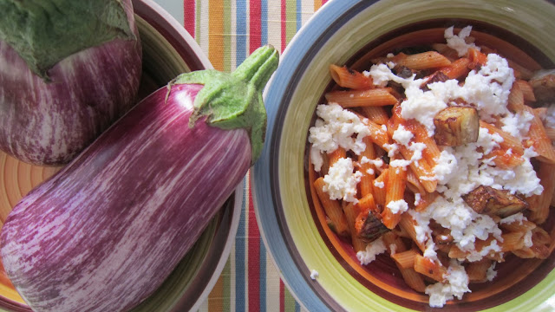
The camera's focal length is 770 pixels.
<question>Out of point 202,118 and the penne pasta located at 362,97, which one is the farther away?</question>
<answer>The farther one is the penne pasta located at 362,97.</answer>
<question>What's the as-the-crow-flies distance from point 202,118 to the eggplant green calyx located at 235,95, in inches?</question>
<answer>Just about 0.9 inches.</answer>
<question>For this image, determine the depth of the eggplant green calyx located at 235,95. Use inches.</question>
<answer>About 18.1 inches from the camera.</answer>
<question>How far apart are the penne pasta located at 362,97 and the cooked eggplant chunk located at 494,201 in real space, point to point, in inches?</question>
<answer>They're about 4.4 inches apart.</answer>
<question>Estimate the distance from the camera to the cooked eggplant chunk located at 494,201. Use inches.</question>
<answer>It's about 19.9 inches away.</answer>
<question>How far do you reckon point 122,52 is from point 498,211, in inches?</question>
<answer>approx 10.3 inches</answer>
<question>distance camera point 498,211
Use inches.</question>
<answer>About 20.2 inches.</answer>
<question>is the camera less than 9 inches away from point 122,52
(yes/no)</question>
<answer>no</answer>
